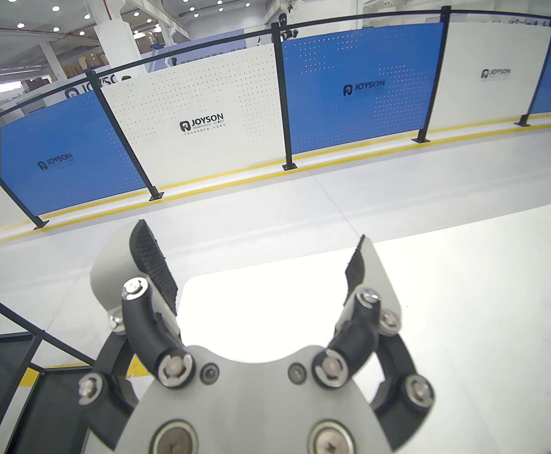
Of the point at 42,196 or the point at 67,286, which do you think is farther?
the point at 42,196

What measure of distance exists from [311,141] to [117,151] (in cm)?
186.1

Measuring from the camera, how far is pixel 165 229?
5.669 feet

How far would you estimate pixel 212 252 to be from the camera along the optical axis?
1.438 metres

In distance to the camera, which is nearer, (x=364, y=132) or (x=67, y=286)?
(x=67, y=286)

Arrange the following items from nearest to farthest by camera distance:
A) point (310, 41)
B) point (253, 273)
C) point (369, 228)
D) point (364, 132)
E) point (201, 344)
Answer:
1. point (201, 344)
2. point (253, 273)
3. point (369, 228)
4. point (310, 41)
5. point (364, 132)

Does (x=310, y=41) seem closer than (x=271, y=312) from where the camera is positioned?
No

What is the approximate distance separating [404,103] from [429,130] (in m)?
0.509

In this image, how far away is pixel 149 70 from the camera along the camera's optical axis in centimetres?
154.2

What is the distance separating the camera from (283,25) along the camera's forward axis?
57.65 inches

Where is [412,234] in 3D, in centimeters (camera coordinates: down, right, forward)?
(3.1, 92.7, 122.6)

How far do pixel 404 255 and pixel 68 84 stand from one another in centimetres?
250.8

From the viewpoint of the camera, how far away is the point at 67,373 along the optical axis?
1.194ft

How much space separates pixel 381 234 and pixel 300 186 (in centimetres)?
80.3

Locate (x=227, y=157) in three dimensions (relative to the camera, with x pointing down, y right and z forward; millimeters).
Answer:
(-719, -339, 2050)

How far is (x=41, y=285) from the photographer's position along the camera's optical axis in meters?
1.515

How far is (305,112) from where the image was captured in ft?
6.078

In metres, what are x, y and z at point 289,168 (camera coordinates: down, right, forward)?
(-0.615, 0.289, 2.081)

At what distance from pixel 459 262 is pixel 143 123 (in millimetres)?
2217

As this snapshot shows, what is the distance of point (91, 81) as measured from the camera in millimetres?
1510

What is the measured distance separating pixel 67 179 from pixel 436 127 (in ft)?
12.773

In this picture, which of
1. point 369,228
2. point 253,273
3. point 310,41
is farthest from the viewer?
point 310,41

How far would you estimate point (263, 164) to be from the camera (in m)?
2.146
